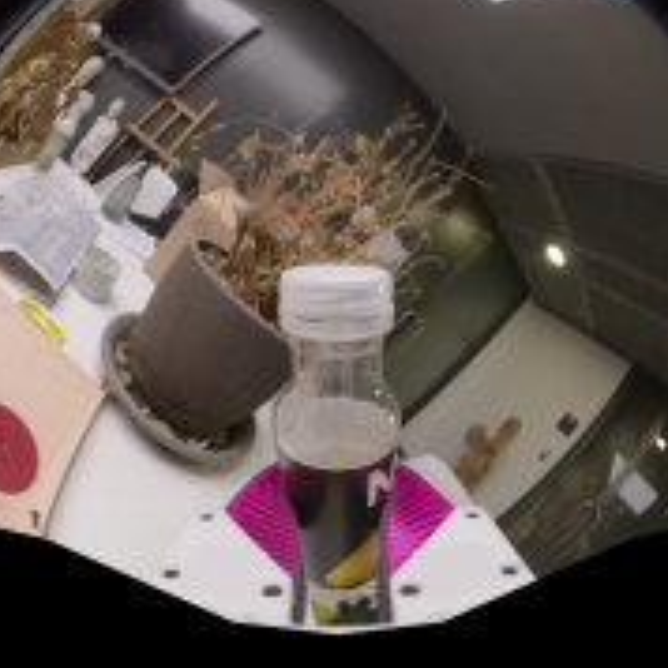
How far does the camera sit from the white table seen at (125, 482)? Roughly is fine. Around 25 centimetres.
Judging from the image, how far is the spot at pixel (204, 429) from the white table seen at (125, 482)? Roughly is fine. Roughly 14 centimetres.
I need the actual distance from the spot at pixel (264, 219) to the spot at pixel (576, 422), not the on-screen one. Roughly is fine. Close to 347 centimetres.
